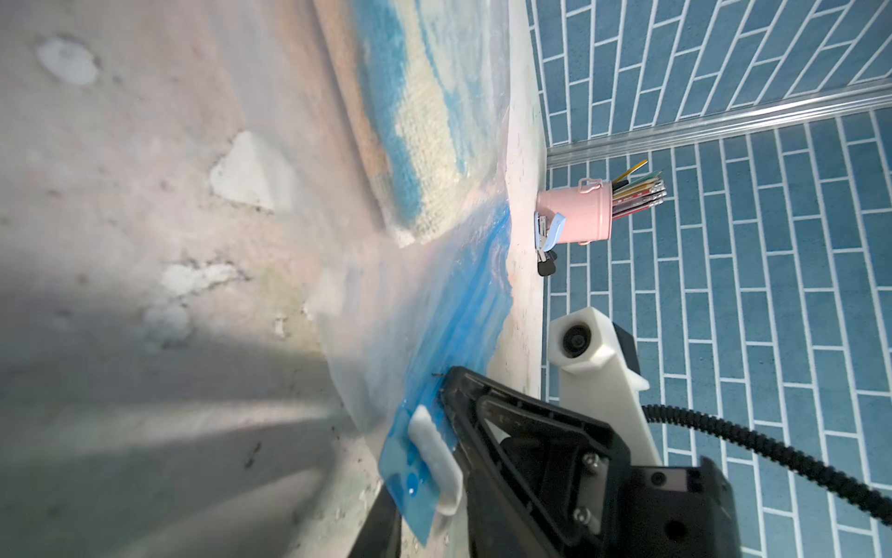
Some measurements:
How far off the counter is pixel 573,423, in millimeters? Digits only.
67
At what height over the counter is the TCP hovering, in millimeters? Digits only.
30
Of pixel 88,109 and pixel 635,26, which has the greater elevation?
pixel 635,26
